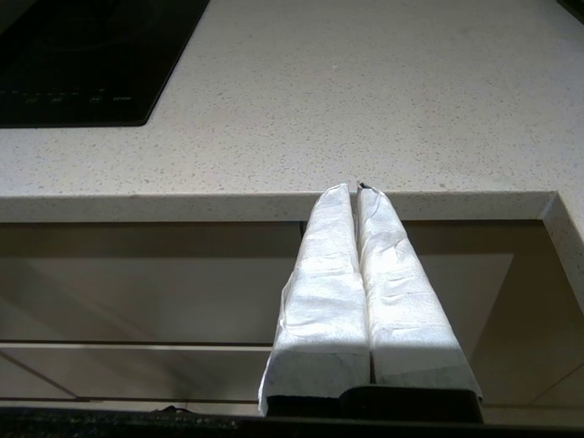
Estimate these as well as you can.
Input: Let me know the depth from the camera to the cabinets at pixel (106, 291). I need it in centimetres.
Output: 51.7 centimetres from the camera.
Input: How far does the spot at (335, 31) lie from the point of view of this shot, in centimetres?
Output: About 52.9 centimetres from the camera.
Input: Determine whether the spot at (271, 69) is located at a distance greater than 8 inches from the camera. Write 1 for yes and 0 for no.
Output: 1
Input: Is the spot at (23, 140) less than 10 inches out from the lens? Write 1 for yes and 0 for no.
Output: 0
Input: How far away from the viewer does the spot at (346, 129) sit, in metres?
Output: Its depth is about 0.399 metres.
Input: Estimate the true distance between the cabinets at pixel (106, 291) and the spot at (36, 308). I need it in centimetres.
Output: About 13.2 centimetres.
